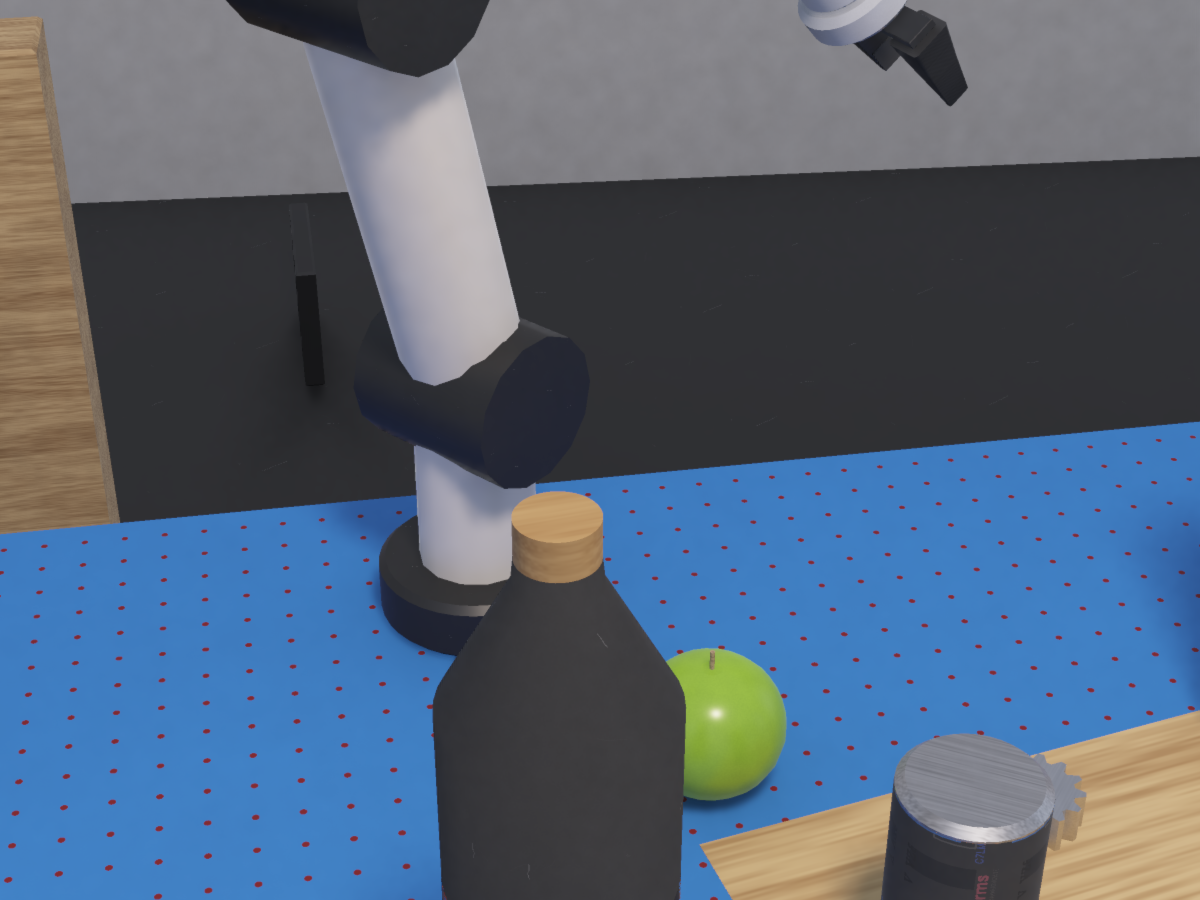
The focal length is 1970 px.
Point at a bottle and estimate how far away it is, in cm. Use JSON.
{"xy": [559, 731], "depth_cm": 64.5}
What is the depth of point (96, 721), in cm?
103.4
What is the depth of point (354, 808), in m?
0.98
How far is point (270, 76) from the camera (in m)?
3.62
